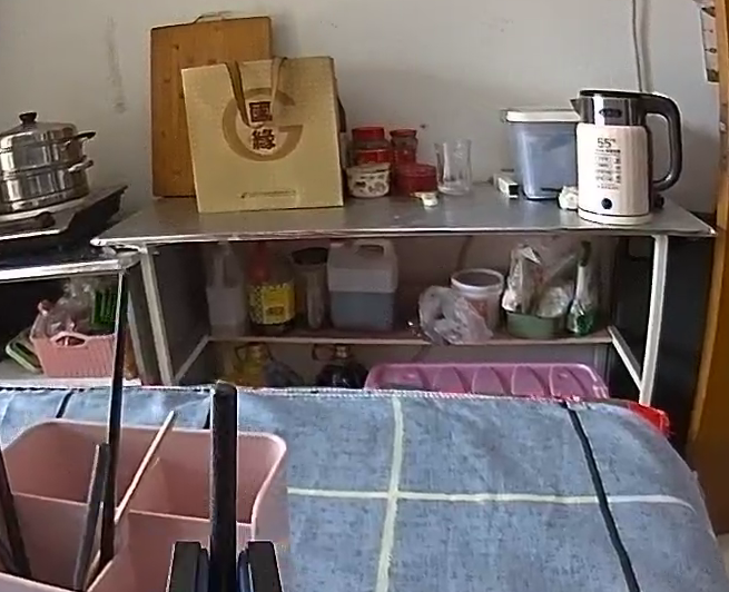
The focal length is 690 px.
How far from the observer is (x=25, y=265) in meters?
1.272

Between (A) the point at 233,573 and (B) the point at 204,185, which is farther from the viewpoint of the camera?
(B) the point at 204,185

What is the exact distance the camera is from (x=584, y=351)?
1.569 metres

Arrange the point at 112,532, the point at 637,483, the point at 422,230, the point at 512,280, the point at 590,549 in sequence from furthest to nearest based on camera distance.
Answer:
the point at 512,280 > the point at 422,230 > the point at 637,483 > the point at 590,549 > the point at 112,532

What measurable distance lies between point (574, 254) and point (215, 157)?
817 millimetres

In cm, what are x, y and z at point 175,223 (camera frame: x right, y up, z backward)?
(-38.1, 15.4, -136.4)

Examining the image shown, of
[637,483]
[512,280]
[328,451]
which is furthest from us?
[512,280]

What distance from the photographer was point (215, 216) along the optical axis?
1388 mm

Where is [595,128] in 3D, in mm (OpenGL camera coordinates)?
(425, 306, -1168)

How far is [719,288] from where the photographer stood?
1224 millimetres

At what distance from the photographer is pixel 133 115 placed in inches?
64.70

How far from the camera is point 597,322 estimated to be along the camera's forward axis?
5.150 ft

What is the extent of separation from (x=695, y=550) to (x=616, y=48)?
1.390 m

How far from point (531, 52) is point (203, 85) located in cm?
76.3

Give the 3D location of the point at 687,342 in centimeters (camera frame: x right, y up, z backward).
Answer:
(67.0, -7.1, -130.0)

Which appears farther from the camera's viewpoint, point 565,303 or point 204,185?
point 565,303

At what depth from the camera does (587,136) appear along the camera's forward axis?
1.188m

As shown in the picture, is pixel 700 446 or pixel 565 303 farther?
pixel 565 303

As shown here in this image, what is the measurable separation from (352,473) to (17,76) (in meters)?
1.599

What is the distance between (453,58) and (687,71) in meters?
0.595

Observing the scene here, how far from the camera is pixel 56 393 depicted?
2.136 feet

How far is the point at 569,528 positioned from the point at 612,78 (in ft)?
4.477

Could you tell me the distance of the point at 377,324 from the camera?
5.309 feet
